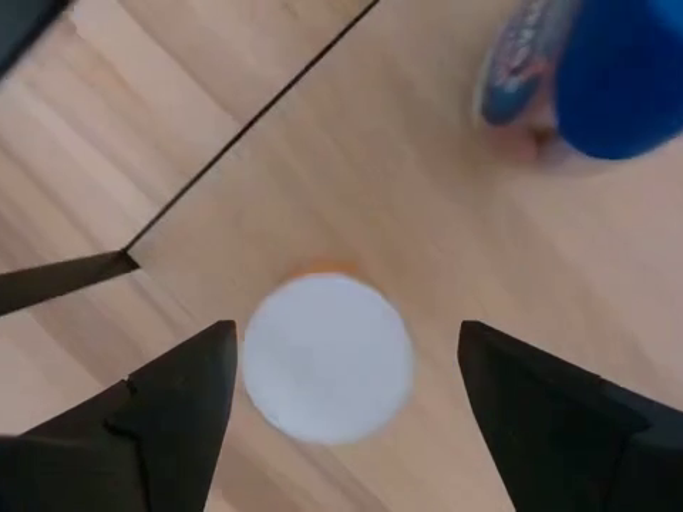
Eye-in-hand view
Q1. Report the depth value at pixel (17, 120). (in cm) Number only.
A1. 21.4

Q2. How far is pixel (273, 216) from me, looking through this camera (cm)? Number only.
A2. 18.3

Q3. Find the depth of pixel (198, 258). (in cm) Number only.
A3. 18.2

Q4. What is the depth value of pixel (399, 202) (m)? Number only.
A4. 0.185

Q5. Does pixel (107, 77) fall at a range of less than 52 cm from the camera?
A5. Yes

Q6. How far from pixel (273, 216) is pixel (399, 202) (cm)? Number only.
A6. 5.0

